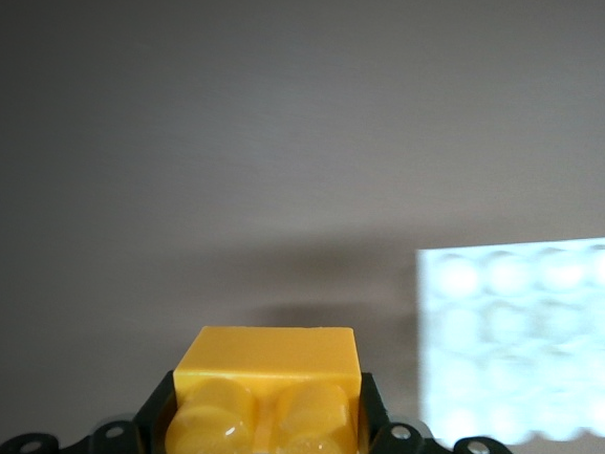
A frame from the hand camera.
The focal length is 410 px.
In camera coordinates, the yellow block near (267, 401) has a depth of 12.7 centimeters.
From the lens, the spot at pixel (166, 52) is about 24.0 centimeters away.
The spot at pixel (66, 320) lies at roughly 25.4 centimeters from the camera.
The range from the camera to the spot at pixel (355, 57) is 24.5 centimeters.
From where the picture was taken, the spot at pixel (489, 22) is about 24.6 centimeters away.
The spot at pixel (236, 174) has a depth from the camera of 24.9 centimeters.
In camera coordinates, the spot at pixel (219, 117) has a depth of 24.5 centimeters.
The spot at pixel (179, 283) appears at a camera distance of 25.4 centimeters.
